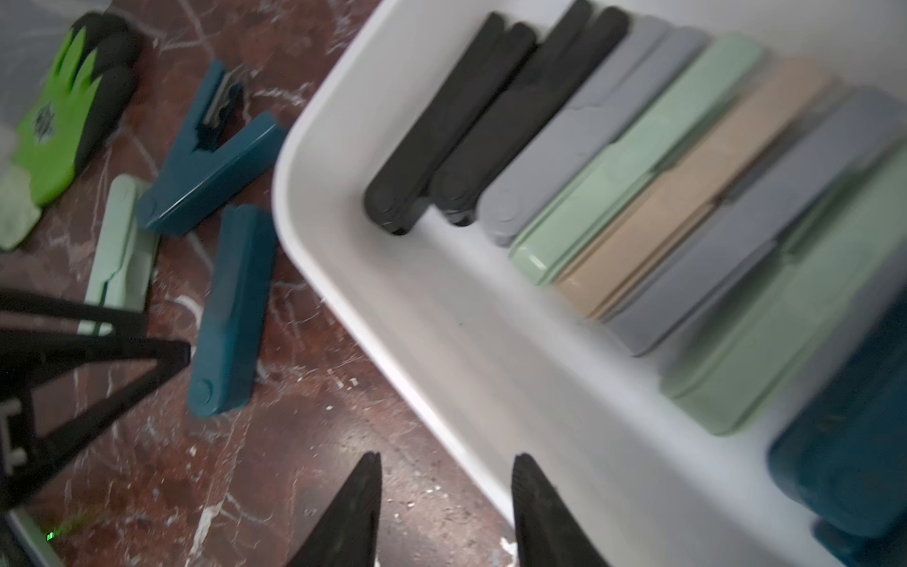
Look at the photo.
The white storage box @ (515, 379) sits 19.3 centimetres from the camera.
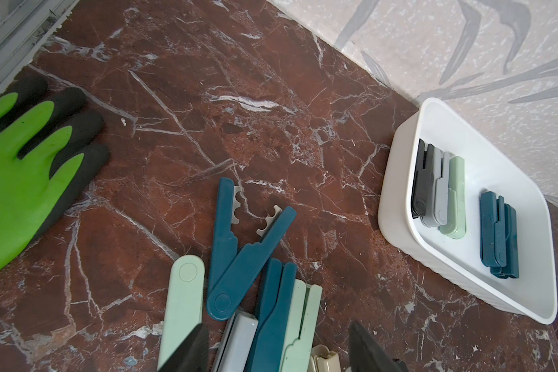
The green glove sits 19.8 centimetres from the camera.
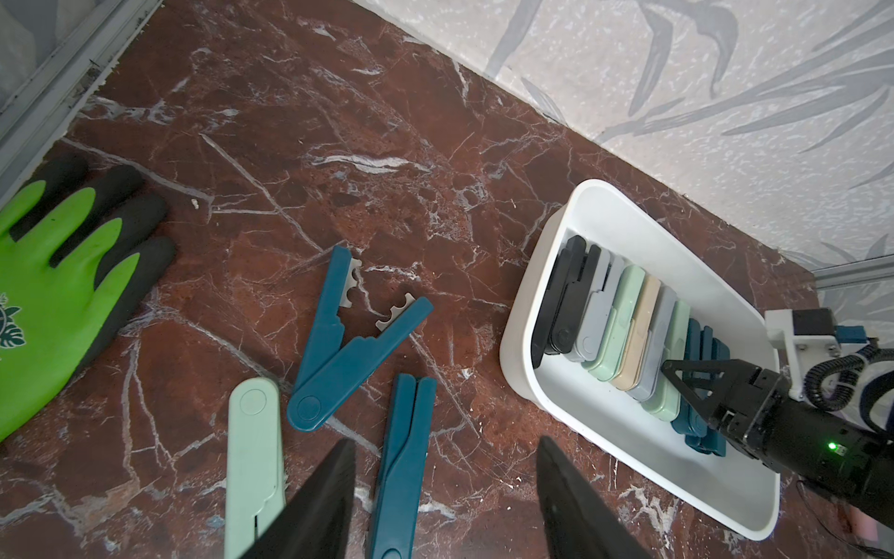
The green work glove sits 21.0 centimetres from the camera.
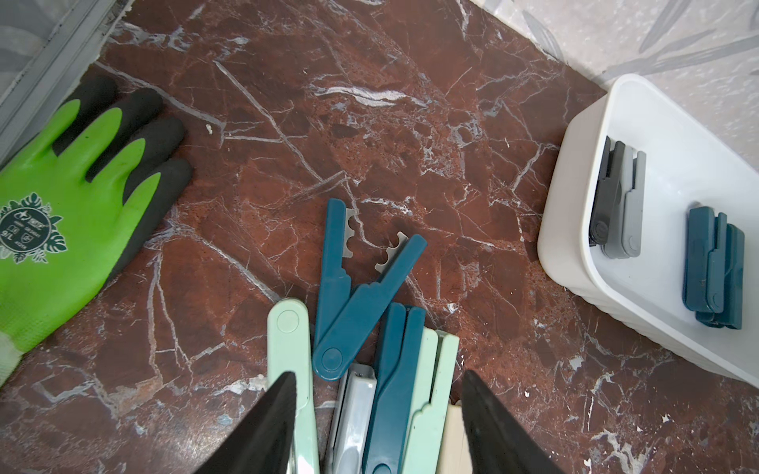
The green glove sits 19.0 centimetres from the camera.
